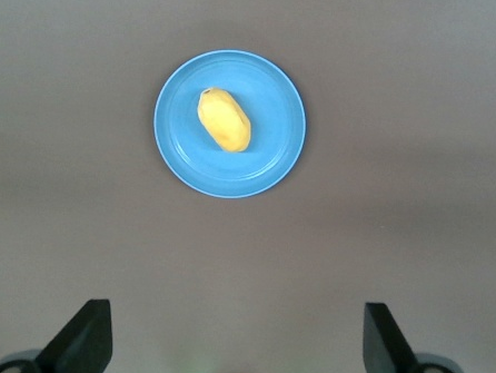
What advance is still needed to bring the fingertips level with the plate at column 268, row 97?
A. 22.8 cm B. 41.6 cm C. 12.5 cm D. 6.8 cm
B

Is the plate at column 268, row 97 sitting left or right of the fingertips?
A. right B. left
A

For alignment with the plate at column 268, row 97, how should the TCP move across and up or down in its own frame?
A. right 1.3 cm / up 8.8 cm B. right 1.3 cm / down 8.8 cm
A

